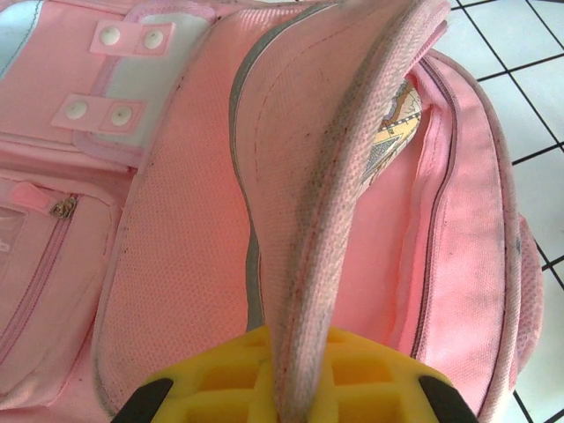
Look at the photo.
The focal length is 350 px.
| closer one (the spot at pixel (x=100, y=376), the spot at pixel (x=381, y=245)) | The spot at pixel (x=100, y=376) |
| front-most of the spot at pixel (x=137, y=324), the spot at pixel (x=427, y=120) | The spot at pixel (x=137, y=324) |
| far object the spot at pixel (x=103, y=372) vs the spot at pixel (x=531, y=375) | The spot at pixel (x=531, y=375) |
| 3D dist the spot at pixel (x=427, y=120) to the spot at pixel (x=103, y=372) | 20.2 cm |
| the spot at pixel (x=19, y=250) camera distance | 21.6 cm |
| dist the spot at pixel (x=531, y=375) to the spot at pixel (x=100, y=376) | 32.0 cm |
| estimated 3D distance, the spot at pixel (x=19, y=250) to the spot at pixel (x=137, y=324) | 11.9 cm |
